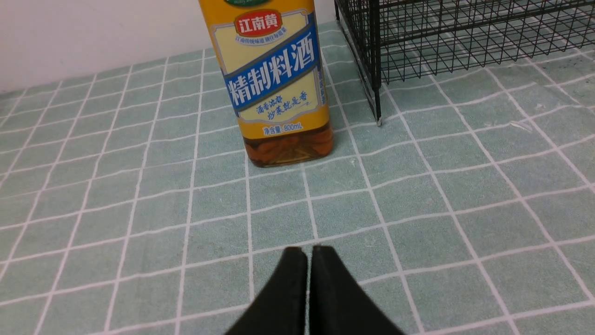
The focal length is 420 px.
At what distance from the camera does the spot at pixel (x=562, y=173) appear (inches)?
12 in
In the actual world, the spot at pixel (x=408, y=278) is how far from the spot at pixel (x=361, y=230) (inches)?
2 in
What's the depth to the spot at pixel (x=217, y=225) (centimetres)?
32 cm
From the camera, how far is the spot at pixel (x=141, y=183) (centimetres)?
37 cm
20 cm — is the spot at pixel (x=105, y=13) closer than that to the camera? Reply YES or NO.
NO
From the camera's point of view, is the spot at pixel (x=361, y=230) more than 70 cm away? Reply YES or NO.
NO
